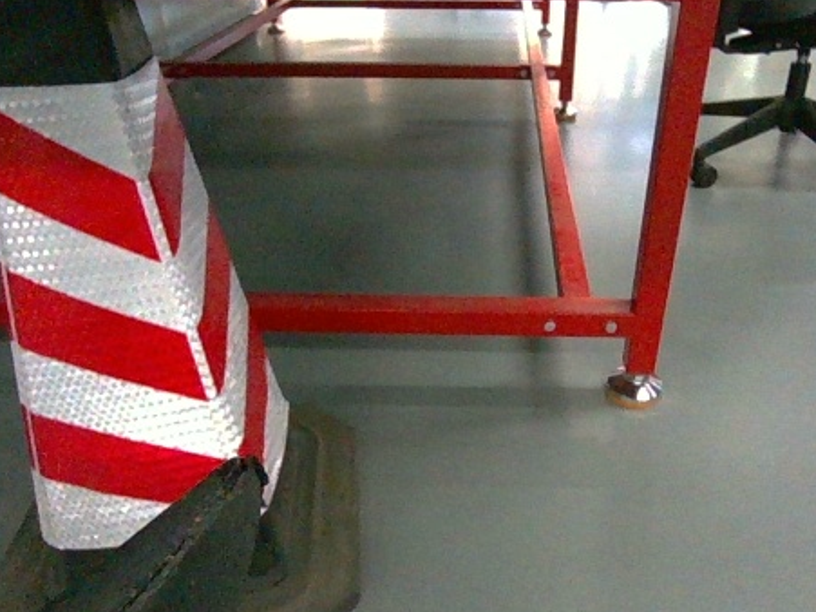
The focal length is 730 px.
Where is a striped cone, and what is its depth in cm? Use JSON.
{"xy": [147, 384], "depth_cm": 62.1}
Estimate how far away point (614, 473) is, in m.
0.91
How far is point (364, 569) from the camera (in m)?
0.78
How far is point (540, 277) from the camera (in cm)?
133.0
